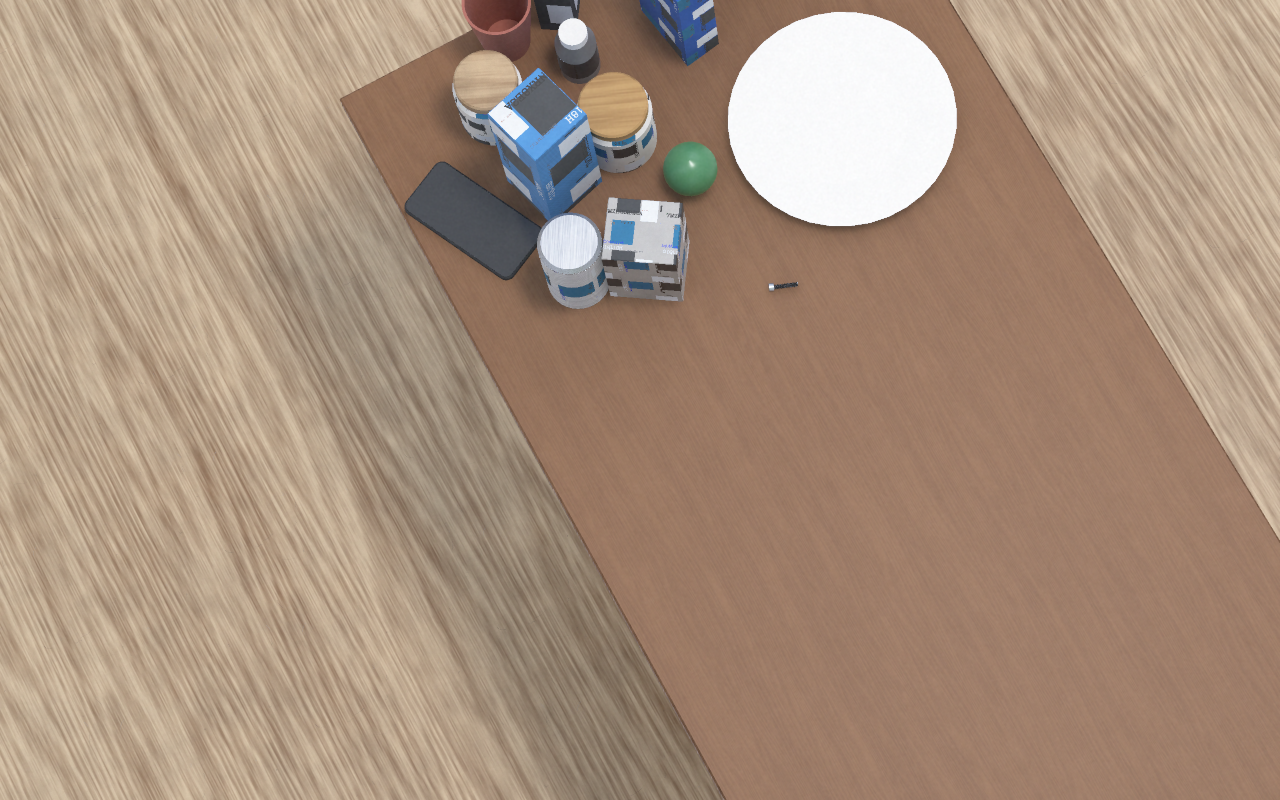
[INFO] sensor-to-jar @ [482, 90] distance: 3.90 metres
[INFO] camera-to-point [552, 182] distance: 3.85 metres
[INFO] nearest pick (the box @ [545, 145], point [436, 41]): The box @ [545, 145]
[INFO] point [766, 197] range from camera: 3.93 metres
[INFO] the plate @ [842, 119] ↔ the jar @ [482, 90] distance: 0.38 metres
[INFO] measured depth of point [457, 293]: 3.94 metres
